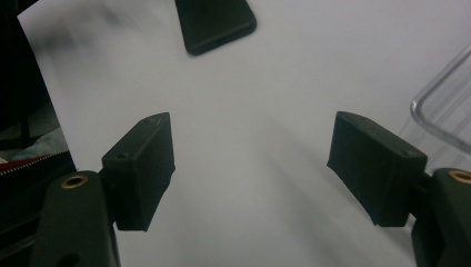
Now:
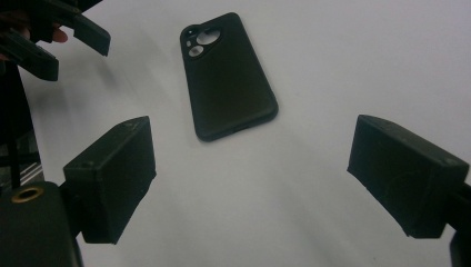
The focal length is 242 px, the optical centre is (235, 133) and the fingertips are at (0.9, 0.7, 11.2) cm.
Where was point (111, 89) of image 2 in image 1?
[114, 26]
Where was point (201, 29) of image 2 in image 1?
out of view
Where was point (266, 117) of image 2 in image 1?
[245, 29]
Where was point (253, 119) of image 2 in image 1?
[235, 32]
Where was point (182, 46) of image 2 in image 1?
out of view
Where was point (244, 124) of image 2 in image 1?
[227, 36]
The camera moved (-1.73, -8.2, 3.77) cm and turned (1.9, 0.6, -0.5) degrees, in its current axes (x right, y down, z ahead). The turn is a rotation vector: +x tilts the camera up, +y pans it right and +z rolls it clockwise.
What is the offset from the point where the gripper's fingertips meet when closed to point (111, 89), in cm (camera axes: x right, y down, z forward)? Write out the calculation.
In image 1: (114, 26)
Lens distortion: small
Corrected for the turn = (114, 26) rotated by (-1.9, -0.6, 0.5) degrees = (113, 34)
Parallax in y = 34 − 89 = -55 px
Pixels from centre = 34 − 133 = -99 px
Depth = (focal length × move down − pixels from centre × move ahead) ÷ parallax = (242 × (-8.2) − (-99) × 3.77) ÷ (-55) = (-1984.4 − (-373.23)) ÷ (-55) = -1611.17 ÷ (-55) = 29.3 cm
Right of the camera = (x − centre x) × depth ÷ focal length = (111 − 235) × 29.3 ÷ 242 = -15.0 cm
Down from the camera = (y − centre y) × depth ÷ focal length = (89 − 133) × 29.3 ÷ 242 = -5.3 cm
Offset = (right, down, depth) − fingertips = (-15.0, -5.3, 29.3) − (0.9, 0.7, 11.2) = (-15.9, -6.0, 18.1) cm
Would closing now pinch that exact spot? no
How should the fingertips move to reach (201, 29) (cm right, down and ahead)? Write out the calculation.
In image 1: out of view, so can't triangulate
Depth by eye ≈ 28.8 cm
Right of the camera = (x − centre x) × depth ÷ focal length = (201 − 235) × 28.8 ÷ 242 = -4.0 cm
Down from the camera = (y − centre y) × depth ÷ focal length = (29 − 133) × 28.8 ÷ 242 = -12.4 cm
Offset = (right, down, depth) − fingertips = (-4.0, -12.4, 28.8) − (0.9, 0.7, 11.2) = (-4.9, -13.1, 17.6) cm
Would closing now pinch that exact spot? no
